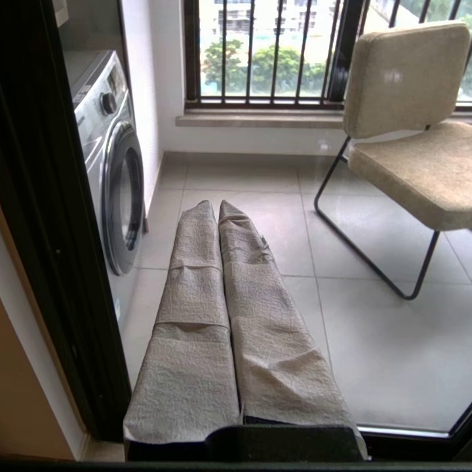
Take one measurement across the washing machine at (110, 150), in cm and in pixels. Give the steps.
True size ≈ 79.3 cm
Edges: (91, 51), (136, 278)
Size in pixels = √((136 − 91)² + (278 − 51)²) = 231 px
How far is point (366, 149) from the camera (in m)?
1.623
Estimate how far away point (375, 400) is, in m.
1.287
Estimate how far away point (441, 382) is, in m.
1.316
